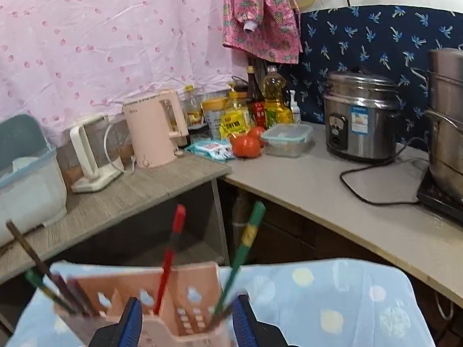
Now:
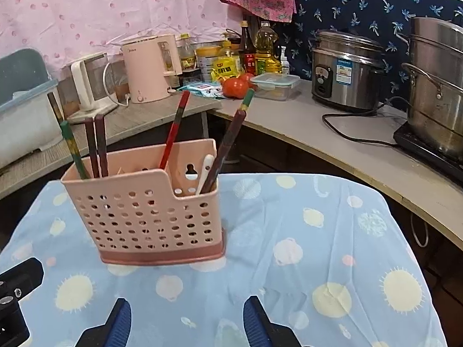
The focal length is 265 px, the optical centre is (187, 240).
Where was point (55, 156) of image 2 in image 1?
[58, 236]
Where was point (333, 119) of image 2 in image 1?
[351, 178]
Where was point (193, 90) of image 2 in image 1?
[202, 151]
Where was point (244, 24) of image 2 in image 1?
[250, 70]
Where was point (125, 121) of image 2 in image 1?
[130, 195]
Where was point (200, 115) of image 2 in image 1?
[210, 184]
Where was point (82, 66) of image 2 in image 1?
[81, 132]
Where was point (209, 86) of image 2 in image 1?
[218, 146]
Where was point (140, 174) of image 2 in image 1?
hidden
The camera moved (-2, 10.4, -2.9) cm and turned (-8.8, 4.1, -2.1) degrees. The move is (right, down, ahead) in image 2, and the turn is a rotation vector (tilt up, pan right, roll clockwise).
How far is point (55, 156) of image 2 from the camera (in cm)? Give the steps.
Same point in image 1: (58, 236)
Lens distortion: too large to triangulate
Estimated depth ≈ 58.2 cm
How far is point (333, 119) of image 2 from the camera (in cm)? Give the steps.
Same point in image 1: (351, 178)
Lens distortion: too large to triangulate
Estimated depth ≈ 60.5 cm
